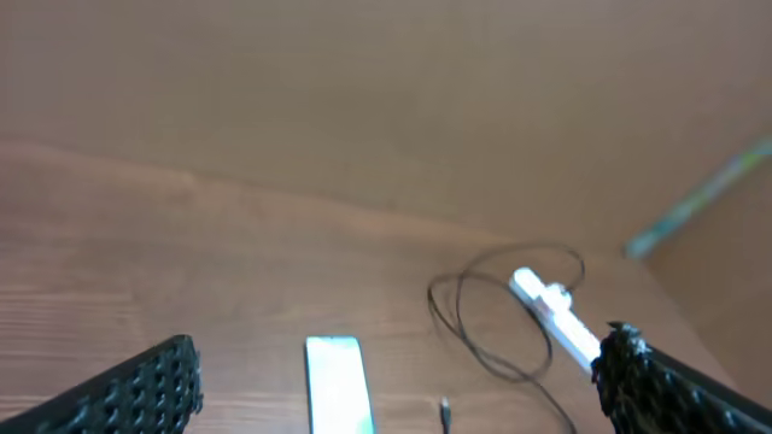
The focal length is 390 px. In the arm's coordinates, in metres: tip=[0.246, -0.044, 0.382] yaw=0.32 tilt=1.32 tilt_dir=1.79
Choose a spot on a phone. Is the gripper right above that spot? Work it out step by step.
Phone: pixel (339, 398)
Spot straight below the gripper: below the image
Gap right in the image ≈ 0.103 m
Gap up in the image ≈ 0.161 m
Image right, in the arm's axes = (cos(yaw), sin(yaw)) = (cos(0.32), sin(0.32)) = (0.949, 0.315)
Image up, in the arm's axes = (-sin(yaw), cos(yaw)) = (-0.315, 0.949)
Move = gap right × image right + gap up × image up = 0.103 × (0.949, 0.315) + 0.161 × (-0.315, 0.949) = (0.047, 0.185) m
Goal = tip + move = (0.246, -0.044) + (0.047, 0.185) = (0.293, 0.141) m
Length of the move = √(0.047² + 0.185²) = 0.191 m
Lined up (within 0.02 m)? 0.191 ≥ 0.02, so no
